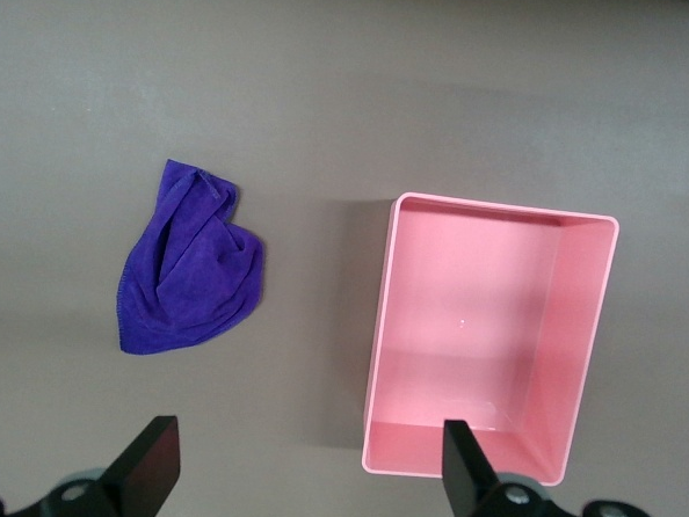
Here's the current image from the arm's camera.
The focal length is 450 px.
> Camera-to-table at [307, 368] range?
approximately 593 mm
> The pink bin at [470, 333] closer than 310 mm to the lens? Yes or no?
no
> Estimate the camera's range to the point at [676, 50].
approximately 544 mm
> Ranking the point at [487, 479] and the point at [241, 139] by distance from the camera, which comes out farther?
the point at [241, 139]
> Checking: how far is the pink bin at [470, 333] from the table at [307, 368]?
approximately 219 mm
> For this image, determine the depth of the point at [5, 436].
approximately 594 mm
